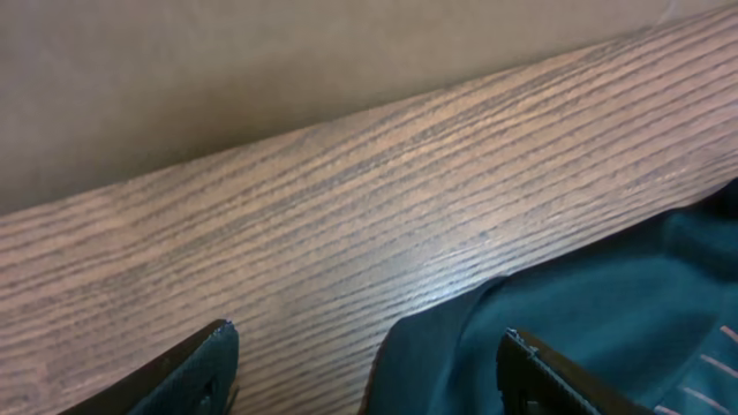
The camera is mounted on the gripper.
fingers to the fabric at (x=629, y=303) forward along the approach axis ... 27 mm.
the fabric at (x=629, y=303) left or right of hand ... Right.
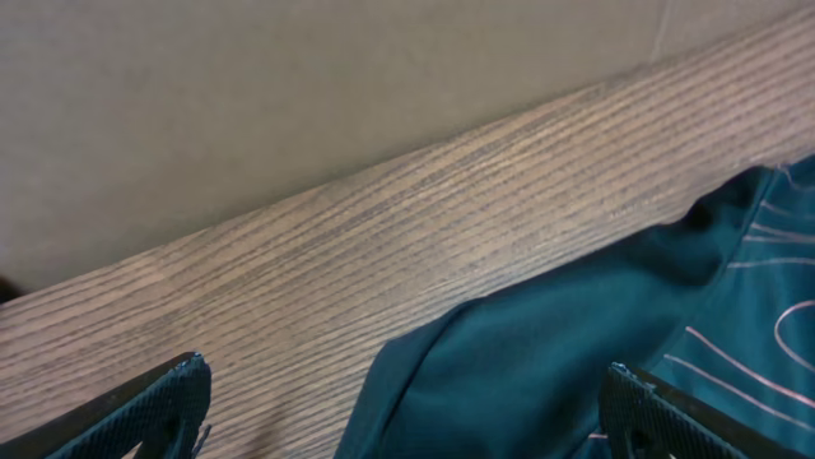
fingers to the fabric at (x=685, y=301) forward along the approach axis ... 45 mm.
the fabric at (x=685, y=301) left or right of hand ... Right.
